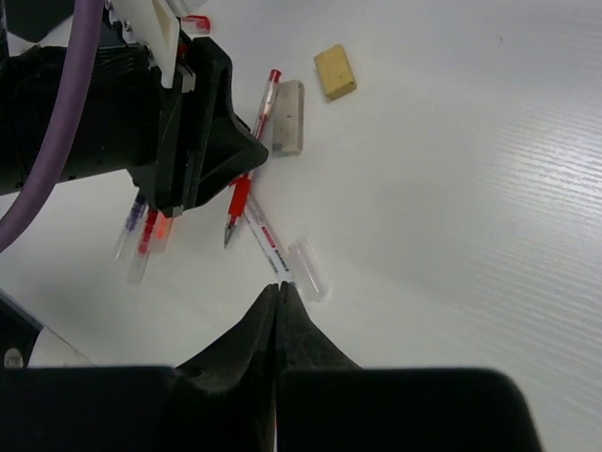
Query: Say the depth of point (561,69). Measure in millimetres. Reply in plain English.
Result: The depth is 251 millimetres.
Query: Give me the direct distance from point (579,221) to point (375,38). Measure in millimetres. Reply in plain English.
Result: I'd say 182 millimetres.
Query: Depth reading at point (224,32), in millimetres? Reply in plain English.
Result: Point (224,32) sits about 364 millimetres away.
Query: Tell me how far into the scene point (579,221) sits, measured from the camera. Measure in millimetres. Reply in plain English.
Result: About 235 millimetres from the camera.
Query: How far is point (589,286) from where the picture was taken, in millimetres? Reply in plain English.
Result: It's roughly 228 millimetres from the lens.
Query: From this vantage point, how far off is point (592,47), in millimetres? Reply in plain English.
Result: Around 247 millimetres.
